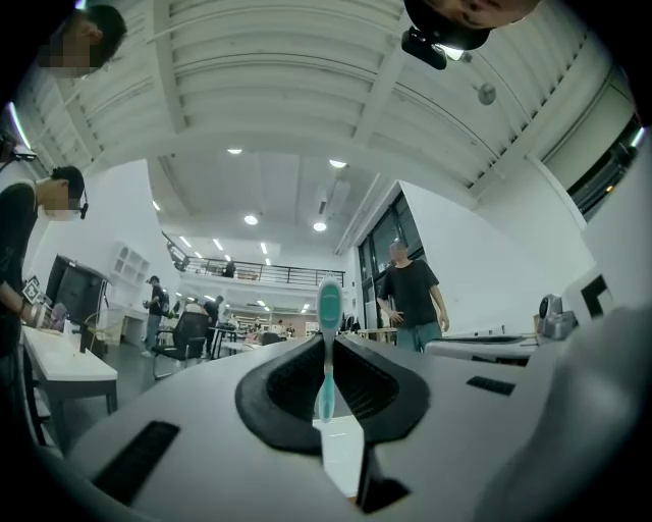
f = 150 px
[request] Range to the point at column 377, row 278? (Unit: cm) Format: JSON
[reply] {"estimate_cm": 484}
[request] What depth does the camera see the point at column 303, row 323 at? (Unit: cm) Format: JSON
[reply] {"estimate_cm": 695}
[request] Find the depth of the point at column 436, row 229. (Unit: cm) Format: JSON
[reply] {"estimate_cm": 244}
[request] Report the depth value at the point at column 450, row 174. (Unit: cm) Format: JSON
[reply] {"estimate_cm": 154}
